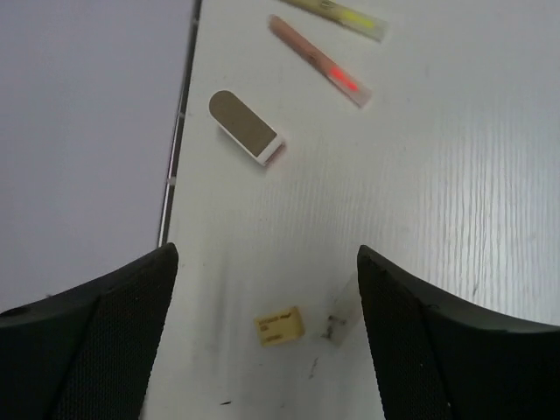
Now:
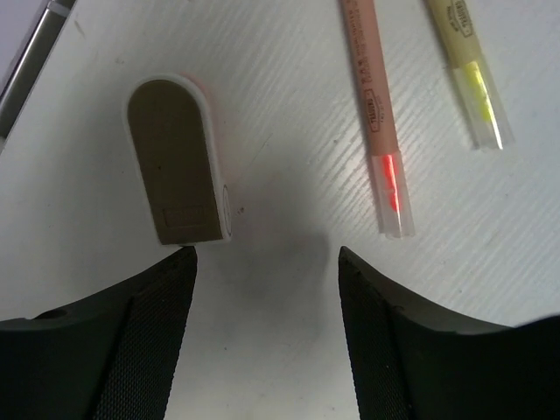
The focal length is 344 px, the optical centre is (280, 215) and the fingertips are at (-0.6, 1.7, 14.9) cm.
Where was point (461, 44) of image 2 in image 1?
[333, 10]
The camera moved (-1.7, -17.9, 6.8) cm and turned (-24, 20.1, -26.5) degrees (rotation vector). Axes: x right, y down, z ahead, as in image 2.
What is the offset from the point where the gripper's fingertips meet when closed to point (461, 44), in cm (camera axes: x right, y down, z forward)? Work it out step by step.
In image 1: (333, 10)
Lens distortion: small
With the camera's turn undone = (333, 10) rotated by (24, -20.1, 26.5) degrees = (371, -201)
Disparity in y = -201 - 44 = -245 px
Pixels from centre = -201 - 215 = -416 px
Depth = (focal length * move down - pixels from centre * move ahead) / disparity = (344 * (-17.9) - (-416) * 6.8) / (-245) = (-6157.6 - (-2828.8)) / (-245) = -3328.8 / (-245) = 13.6 cm
Right of the camera ~ 7.3 cm
Down from the camera ~ -6.9 cm
From the fingertips = (right, down, depth) - fingertips = (7.3, -6.9, 13.6) - (-0.6, 1.7, 14.9) = (7.9, -8.6, -1.3) cm
Between the fingers? no
